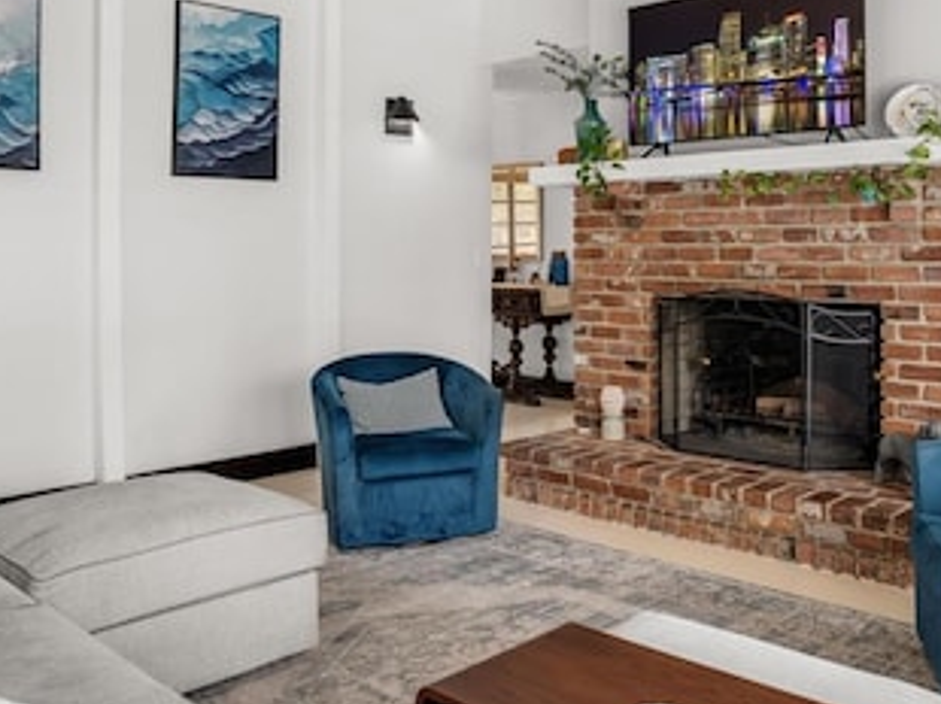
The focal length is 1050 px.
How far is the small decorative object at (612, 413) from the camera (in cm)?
498.8
